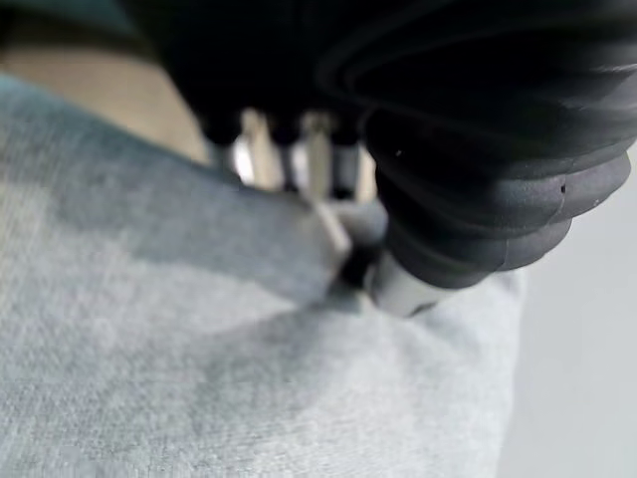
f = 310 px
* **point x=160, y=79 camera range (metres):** 0.133
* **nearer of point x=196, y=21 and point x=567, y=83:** point x=567, y=83
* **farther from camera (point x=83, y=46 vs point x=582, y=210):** point x=83, y=46
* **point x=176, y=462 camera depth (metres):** 0.061
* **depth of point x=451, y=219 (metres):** 0.060
